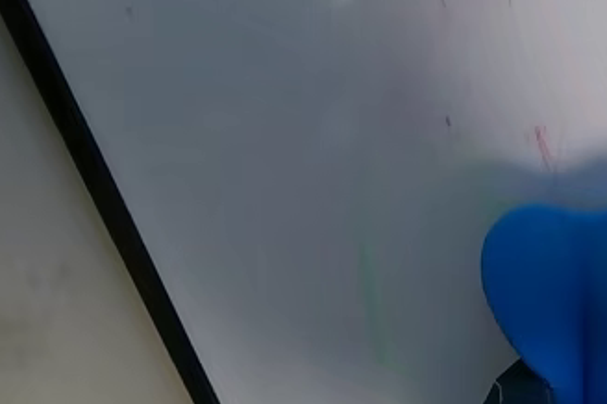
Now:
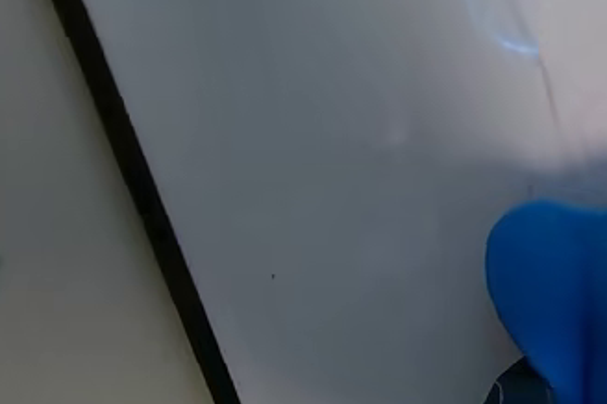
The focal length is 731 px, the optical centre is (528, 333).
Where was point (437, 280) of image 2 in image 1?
[328, 34]
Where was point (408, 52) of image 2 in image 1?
out of view
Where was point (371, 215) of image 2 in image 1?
out of view
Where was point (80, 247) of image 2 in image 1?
out of view
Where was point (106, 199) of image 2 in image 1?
out of view
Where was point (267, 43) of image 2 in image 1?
out of view
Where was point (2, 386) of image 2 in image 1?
out of view
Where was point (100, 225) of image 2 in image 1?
out of view
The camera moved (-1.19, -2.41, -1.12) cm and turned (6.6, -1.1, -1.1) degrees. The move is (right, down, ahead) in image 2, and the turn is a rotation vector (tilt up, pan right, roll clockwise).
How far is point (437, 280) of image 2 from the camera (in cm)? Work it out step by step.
Same point in image 1: (328, 34)
Lens distortion: small
Corrected for the turn = (328, 34) rotated by (-6.6, 1.1, 1.1) degrees = (355, 126)
Parallax in y = 126 - 280 = -154 px
Pixels from centre = 126 - 333 = -207 px
Depth = (focal length × move down - pixels from centre × move ahead) / parallax = (731 × (-2.41) - (-207) × (-1.12)) / (-154) = (-1761.71 - 231.84) / (-154) = -1993.55 / (-154) = 12.9 cm
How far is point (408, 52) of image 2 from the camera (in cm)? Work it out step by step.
Same point in image 1: out of view, so can't triangulate
Depth ≈ 11.6 cm
